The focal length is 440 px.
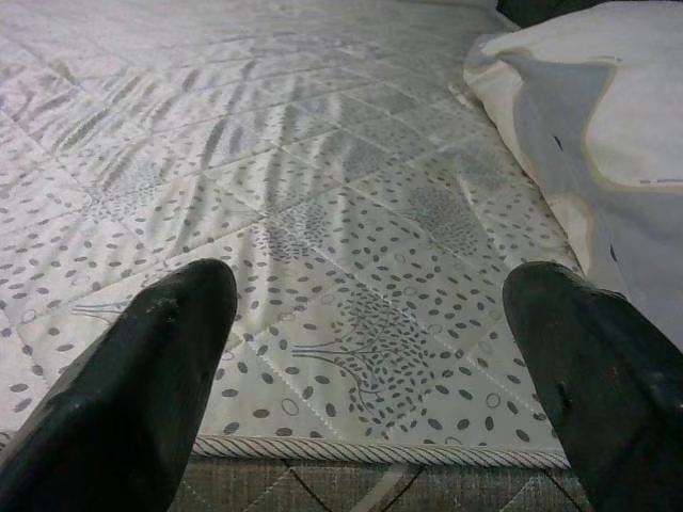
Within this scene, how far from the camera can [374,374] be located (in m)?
0.273

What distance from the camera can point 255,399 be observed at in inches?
9.86

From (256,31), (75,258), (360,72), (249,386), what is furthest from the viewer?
(256,31)

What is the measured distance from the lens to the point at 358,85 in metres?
0.677

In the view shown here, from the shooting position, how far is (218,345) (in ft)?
0.307

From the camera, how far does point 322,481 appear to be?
23.1 centimetres

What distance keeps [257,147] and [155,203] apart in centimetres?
14.3

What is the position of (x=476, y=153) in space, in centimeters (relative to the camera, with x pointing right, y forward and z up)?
(16.8, 55.0, 13.0)

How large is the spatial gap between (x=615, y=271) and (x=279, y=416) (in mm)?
271

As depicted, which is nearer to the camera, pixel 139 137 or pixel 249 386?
pixel 249 386

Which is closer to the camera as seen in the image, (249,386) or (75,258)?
(249,386)

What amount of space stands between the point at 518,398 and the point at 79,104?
569 millimetres

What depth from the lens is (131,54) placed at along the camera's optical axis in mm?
676

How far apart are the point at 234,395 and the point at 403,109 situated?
50.0 centimetres

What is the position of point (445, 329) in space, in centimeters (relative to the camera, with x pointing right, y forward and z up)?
(7.2, 31.0, -5.3)

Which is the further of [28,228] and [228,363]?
[28,228]

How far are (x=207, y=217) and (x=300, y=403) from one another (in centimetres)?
19.5

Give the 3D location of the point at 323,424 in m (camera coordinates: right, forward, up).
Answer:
(-0.012, 0.244, -0.096)

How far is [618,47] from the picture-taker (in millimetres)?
424

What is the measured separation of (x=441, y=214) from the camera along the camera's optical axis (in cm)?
42.8

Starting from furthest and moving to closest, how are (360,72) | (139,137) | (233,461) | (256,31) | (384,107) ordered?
1. (256,31)
2. (360,72)
3. (384,107)
4. (139,137)
5. (233,461)

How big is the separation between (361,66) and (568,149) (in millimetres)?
455

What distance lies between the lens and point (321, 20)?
987 mm
